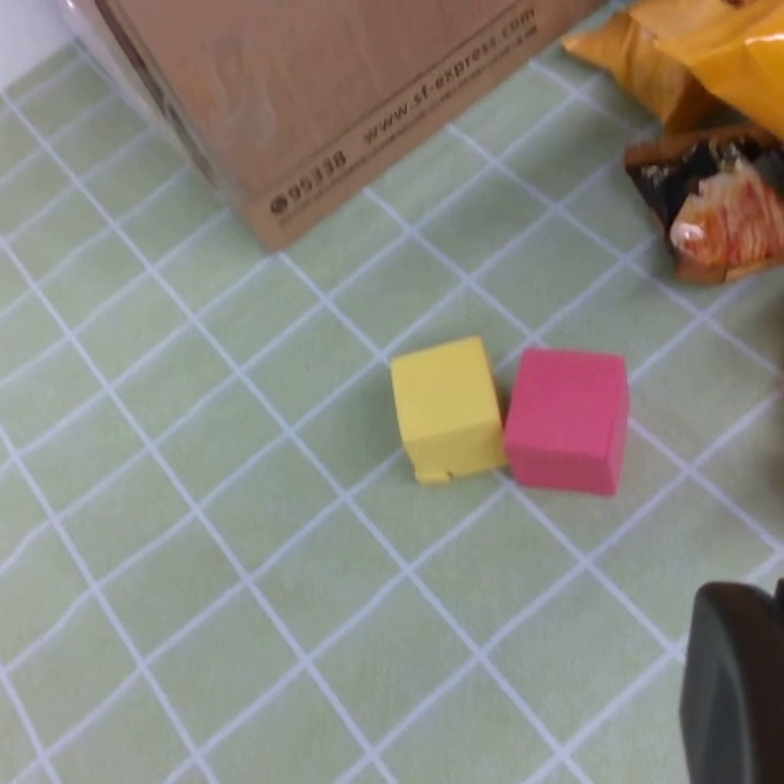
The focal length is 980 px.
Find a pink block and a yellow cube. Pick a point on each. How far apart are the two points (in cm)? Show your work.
Pink block: pixel (569, 407), depth ~ 32.9 cm
Yellow cube: pixel (449, 415), depth ~ 34.2 cm
Gap across the image ~ 3.9 cm
Depth gap = 34.2 - 32.9 = 1.3 cm
Distance = sqrt(gap across the image**2 + depth gap**2) = sqrt(3.9**2 + 1.3**2) = 4.1 cm
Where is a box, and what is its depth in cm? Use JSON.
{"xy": [293, 98], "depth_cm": 38.3}
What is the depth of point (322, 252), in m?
0.44
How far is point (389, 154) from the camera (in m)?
0.44
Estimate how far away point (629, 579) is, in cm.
33.4
